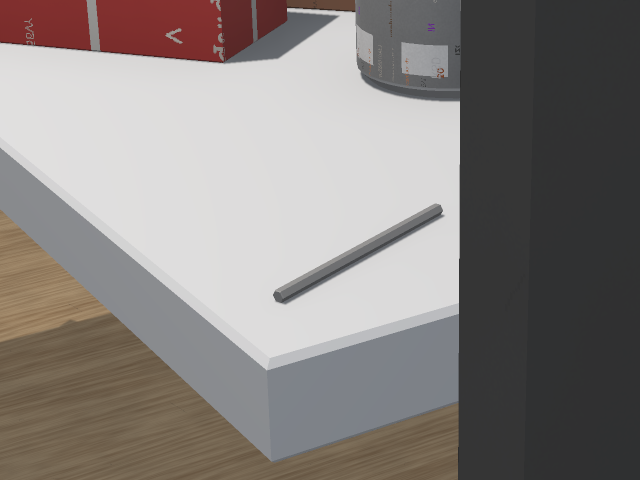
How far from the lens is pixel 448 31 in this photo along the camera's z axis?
554 mm

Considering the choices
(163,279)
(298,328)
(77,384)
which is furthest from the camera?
(77,384)

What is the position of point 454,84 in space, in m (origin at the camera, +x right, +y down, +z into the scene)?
(0.049, -0.056, 0.561)

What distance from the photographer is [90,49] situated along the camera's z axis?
2.093ft

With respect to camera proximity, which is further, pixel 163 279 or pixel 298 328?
pixel 163 279

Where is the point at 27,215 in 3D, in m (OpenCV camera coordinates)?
(-0.100, -0.008, 0.529)

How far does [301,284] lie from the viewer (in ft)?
1.370

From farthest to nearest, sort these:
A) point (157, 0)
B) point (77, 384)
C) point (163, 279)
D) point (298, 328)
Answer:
point (77, 384) > point (157, 0) > point (163, 279) > point (298, 328)

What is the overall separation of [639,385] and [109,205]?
0.786 ft

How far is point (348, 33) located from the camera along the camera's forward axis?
0.652 metres

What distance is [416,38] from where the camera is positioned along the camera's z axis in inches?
21.98

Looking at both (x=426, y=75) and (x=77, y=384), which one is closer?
(x=426, y=75)

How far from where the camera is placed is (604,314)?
0.880ft

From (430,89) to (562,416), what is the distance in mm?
305

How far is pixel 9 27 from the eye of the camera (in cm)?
64.9

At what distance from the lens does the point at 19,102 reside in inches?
22.80

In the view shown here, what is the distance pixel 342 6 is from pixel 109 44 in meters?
0.110

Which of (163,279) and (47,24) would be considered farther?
(47,24)

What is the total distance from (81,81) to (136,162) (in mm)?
97

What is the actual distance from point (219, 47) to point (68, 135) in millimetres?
95

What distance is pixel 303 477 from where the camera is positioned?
154.4 centimetres

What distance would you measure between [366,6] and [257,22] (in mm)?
83

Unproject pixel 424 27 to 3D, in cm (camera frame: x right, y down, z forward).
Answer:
(3.7, -7.6, 55.5)
